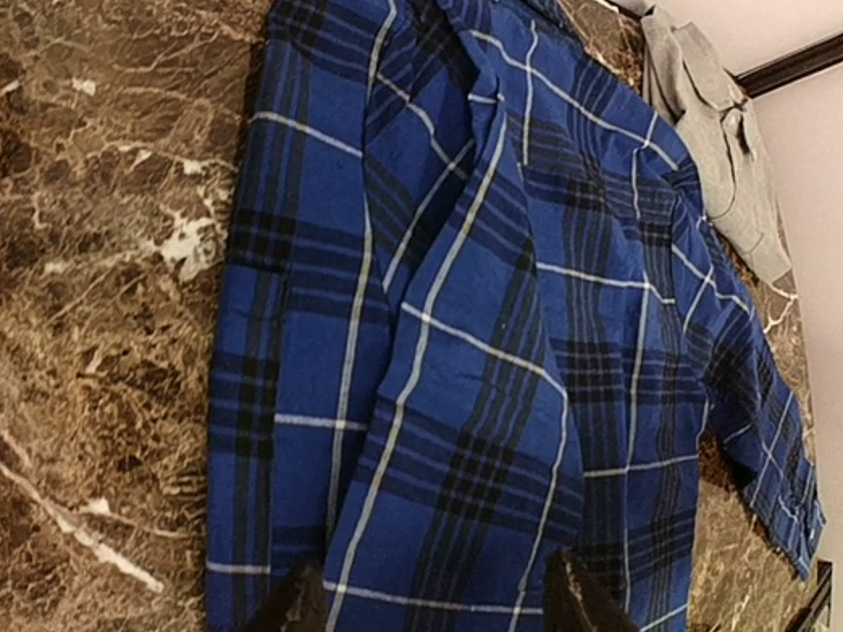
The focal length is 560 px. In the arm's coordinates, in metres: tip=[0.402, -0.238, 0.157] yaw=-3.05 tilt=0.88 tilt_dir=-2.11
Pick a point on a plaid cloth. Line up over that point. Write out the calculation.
Plaid cloth: at (490, 328)
Going straight down, the gripper lands at: (240, 500)
Offset right in the picture: about 0.118 m
Offset up in the picture: about 0.075 m
Picture right, in the arm's axes = (cos(yaw), sin(yaw)) = (cos(-3.05), sin(-3.05)) = (-0.996, -0.091)
Picture up, in the arm's axes = (-sin(yaw), cos(yaw)) = (0.091, -0.996)
Move = offset right * picture right + offset up * picture up = 0.118 * (-0.996, -0.091) + 0.075 * (0.091, -0.996) = (-0.111, -0.085) m
Goal = tip + move = (0.402, -0.238) + (-0.111, -0.085) = (0.291, -0.323) m
Distance to move = sqrt((-0.111)^2 + (-0.085)^2) = 0.140 m
Lined up already (within 0.02 m)? 0.140 >= 0.02, so no
